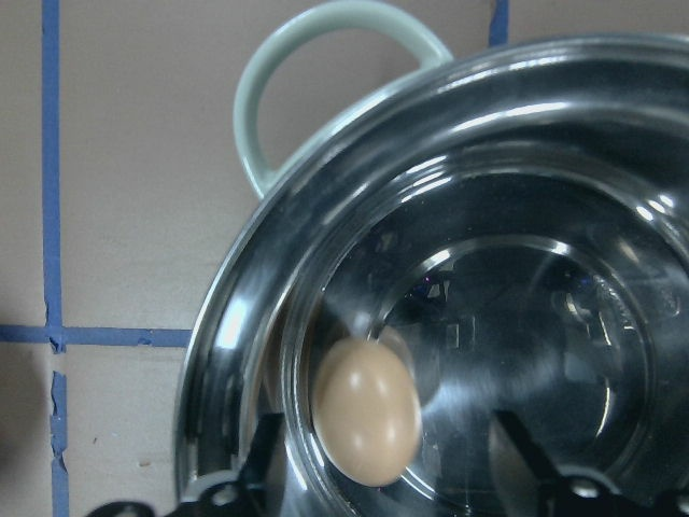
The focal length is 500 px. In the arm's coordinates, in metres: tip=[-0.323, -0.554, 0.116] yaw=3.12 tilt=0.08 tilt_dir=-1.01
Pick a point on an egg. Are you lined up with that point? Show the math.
Egg: pixel (364, 401)
Going straight down, the gripper lands at: (383, 405)
Error right in the image ~ -0.008 m
Error up in the image ~ 0.001 m
Image right, in the arm's axes = (cos(yaw), sin(yaw)) = (cos(3.12), sin(3.12)) = (-1.000, 0.022)
Image up, in the arm's axes = (-sin(yaw), cos(yaw)) = (-0.022, -1.000)
Move = error right * image right + error up * image up = -0.008 * (-1.000, 0.022) + 0.001 * (-0.022, -1.000) = (0.008, -0.001) m
Target = tip + move = (-0.323, -0.554) + (0.008, -0.001) = (-0.315, -0.555) m
Length of the move = sqrt(0.008**2 + (-0.001)**2) = 0.008 m
Lined up (within 0.02 m)? 0.008 < 0.02, so yes
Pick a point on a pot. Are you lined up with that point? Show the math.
Pot: pixel (489, 212)
Going straight down, the gripper lands at: (383, 405)
Error right in the image ~ 0.045 m
Error up in the image ~ 0.075 m
Image right, in the arm's axes = (cos(yaw), sin(yaw)) = (cos(3.12), sin(3.12)) = (-1.000, 0.022)
Image up, in the arm's axes = (-sin(yaw), cos(yaw)) = (-0.022, -1.000)
Move = error right * image right + error up * image up = 0.045 * (-1.000, 0.022) + 0.075 * (-0.022, -1.000) = (-0.047, -0.074) m
Target = tip + move = (-0.323, -0.554) + (-0.047, -0.074) = (-0.370, -0.628) m
Length of the move = sqrt((-0.047)**2 + (-0.074)**2) = 0.088 m
Lined up (within 0.02 m)? 0.088 >= 0.02, so no
